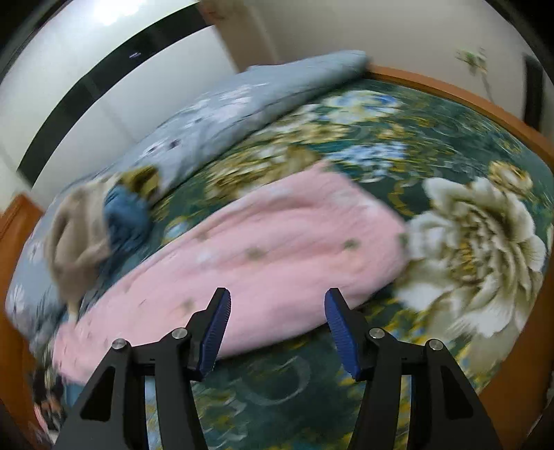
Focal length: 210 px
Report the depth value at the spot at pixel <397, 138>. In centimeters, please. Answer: Approximately 30.2 centimeters.
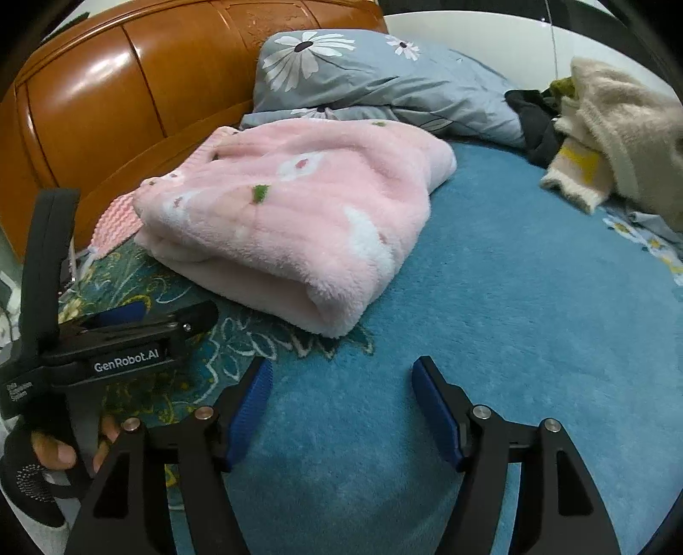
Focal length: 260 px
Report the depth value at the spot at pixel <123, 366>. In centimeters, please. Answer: Approximately 8.3 centimeters.
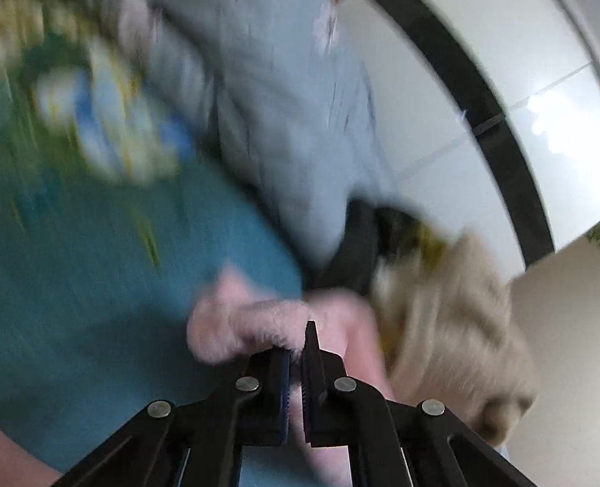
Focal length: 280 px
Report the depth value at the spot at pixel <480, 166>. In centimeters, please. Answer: Approximately 136.2 centimeters.
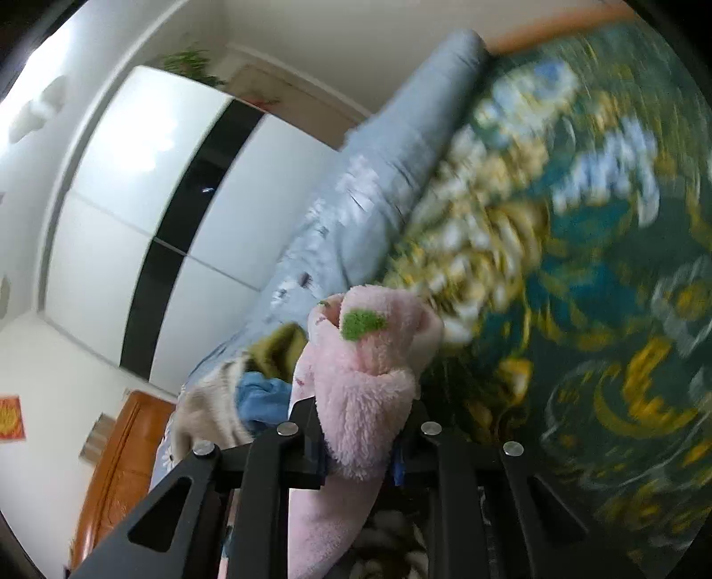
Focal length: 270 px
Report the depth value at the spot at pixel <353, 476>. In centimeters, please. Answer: Approximately 7.3 centimeters.
